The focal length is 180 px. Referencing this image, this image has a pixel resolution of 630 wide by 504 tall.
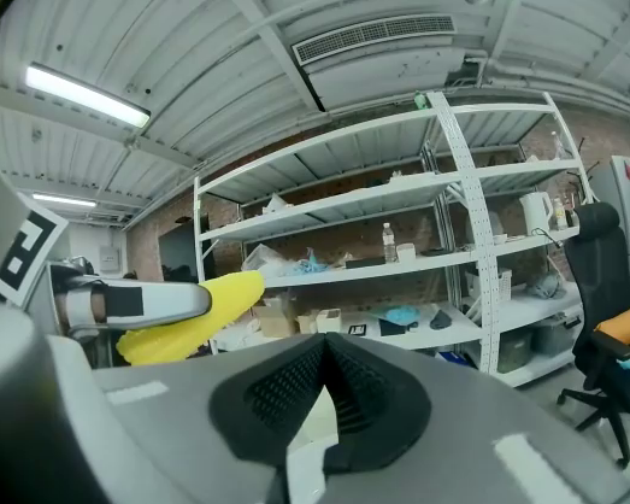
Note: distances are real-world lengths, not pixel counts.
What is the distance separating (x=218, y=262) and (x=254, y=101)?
1.891m

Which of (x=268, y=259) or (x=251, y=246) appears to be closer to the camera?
(x=268, y=259)

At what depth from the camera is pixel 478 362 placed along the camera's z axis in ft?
2.891

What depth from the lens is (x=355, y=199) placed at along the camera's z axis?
91.1 cm

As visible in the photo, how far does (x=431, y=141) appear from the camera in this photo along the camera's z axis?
1.084 meters

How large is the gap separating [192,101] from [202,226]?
4.312 feet

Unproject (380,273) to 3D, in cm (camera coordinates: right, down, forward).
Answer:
(32.5, 10.8, 87.6)

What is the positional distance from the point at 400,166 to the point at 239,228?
4.480 ft

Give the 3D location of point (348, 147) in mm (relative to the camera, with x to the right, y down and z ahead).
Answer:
(224, -711, 1119)

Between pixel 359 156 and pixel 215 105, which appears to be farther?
pixel 215 105

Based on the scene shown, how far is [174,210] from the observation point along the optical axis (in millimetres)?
2631

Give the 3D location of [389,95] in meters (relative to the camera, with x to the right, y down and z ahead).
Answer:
(0.668, -1.432, 1.266)

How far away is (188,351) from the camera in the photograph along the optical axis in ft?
0.408

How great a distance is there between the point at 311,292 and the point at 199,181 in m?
1.436

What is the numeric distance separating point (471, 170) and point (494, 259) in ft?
1.522

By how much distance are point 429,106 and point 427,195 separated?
0.562 metres

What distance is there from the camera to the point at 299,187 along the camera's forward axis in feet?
5.455

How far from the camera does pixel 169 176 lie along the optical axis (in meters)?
2.592

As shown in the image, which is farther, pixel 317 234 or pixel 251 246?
pixel 251 246

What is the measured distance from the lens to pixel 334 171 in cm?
148.0

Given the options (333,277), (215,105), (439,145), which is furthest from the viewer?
(215,105)

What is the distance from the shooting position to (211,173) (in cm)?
222.5

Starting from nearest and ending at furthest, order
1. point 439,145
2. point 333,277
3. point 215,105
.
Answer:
1. point 333,277
2. point 439,145
3. point 215,105
